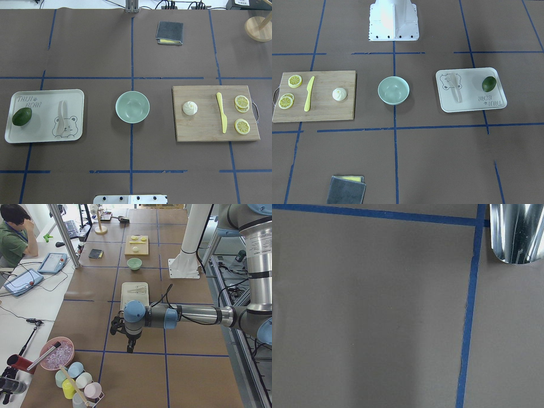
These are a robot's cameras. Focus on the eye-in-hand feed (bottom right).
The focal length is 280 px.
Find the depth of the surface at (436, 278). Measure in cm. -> Roughly 36.5cm.
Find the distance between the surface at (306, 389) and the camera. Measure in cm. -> Roughly 39.6cm.
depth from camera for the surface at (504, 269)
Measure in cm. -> Roughly 35.2cm.
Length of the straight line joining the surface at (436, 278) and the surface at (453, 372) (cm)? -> Roughly 12.8cm.
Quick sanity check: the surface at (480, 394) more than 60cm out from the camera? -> No.
